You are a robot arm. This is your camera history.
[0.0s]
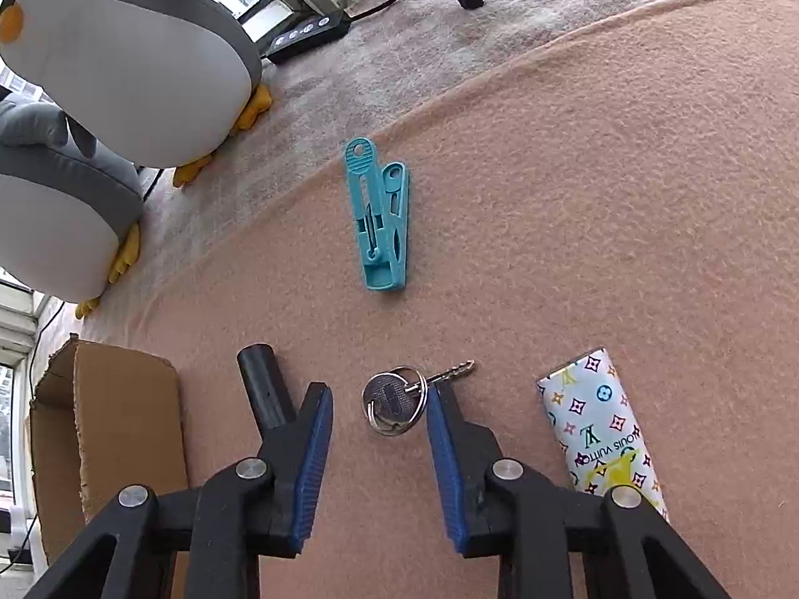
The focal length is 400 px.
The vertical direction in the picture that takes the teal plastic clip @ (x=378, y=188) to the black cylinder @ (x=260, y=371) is down.
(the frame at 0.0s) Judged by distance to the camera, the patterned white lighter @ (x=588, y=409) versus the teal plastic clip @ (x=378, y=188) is closer.
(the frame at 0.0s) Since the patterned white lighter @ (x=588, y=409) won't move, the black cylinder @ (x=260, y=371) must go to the right in the image to meet it.
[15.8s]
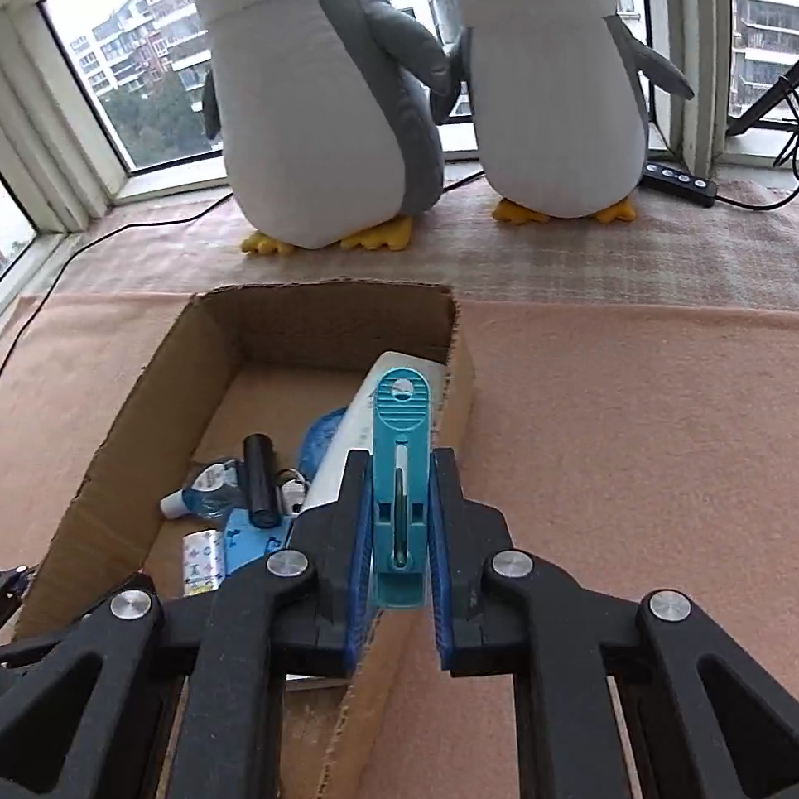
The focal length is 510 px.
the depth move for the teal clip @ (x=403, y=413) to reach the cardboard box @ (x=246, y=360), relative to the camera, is farther
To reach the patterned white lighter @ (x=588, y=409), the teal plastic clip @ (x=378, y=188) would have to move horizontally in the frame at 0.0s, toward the right.
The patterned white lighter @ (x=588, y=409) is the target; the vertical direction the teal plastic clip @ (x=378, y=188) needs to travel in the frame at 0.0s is down.
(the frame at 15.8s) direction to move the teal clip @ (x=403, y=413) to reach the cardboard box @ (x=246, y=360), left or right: left
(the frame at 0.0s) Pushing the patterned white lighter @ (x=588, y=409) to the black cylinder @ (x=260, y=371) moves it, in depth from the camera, farther
